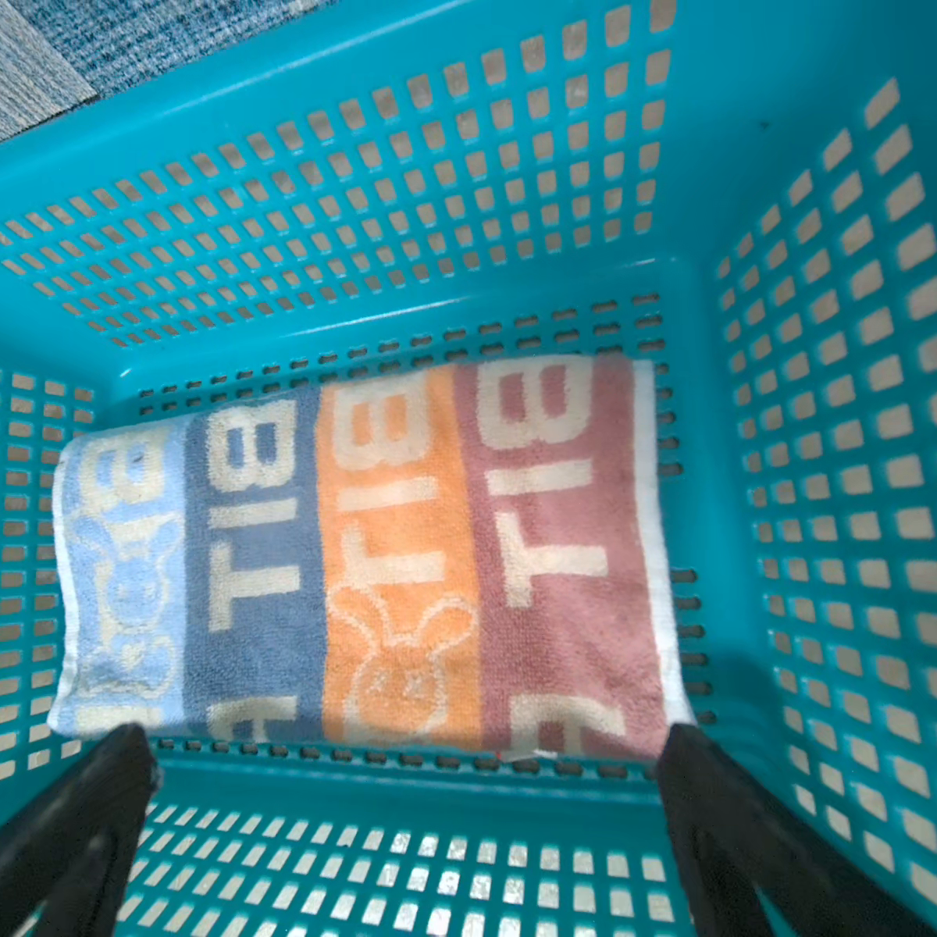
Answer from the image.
Would shoving the teal basket at (233, 186) rightward bring it closer to the middle of the picture? yes
Between saying the teal basket at (233, 186) is on the photo's right and saying it is on the photo's left, which is accurate, the first or the second? the second
